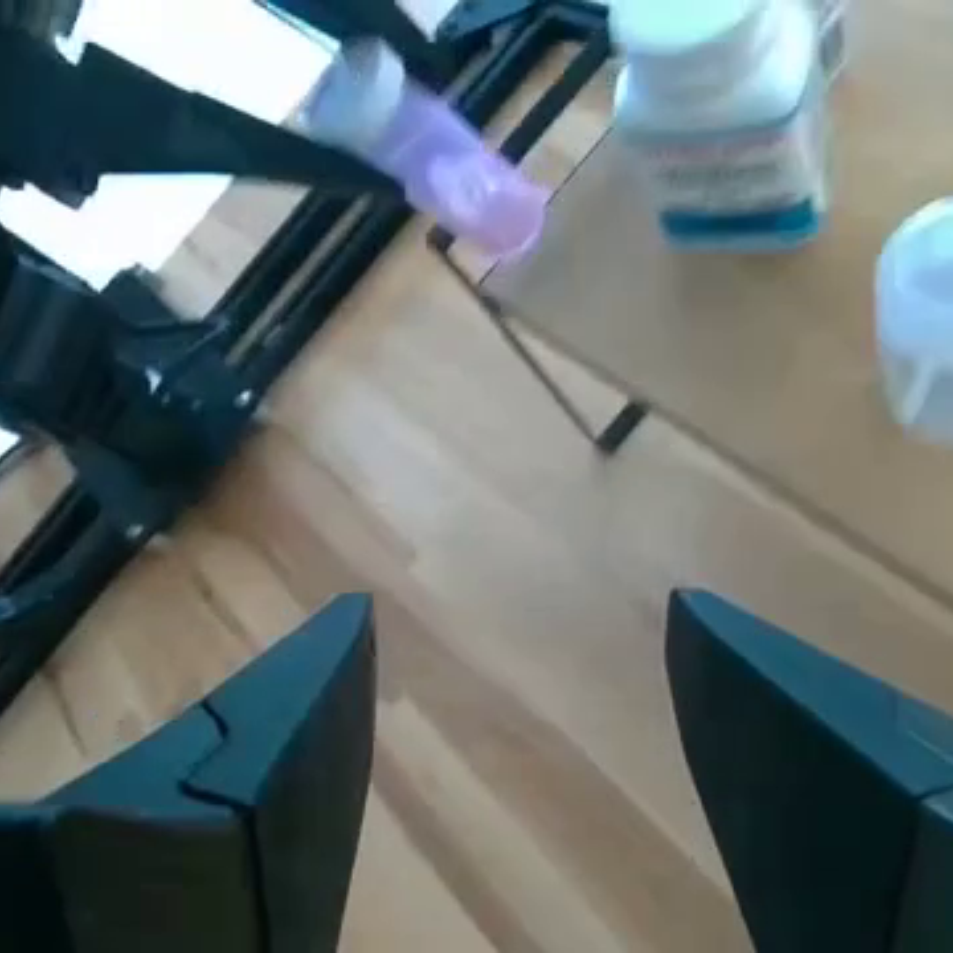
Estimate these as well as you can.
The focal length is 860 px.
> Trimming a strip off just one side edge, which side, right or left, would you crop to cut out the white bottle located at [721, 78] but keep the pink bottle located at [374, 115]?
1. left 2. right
2. right
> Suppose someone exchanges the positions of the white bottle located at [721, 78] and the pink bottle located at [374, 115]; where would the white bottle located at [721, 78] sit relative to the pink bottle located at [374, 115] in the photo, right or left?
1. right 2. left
2. left
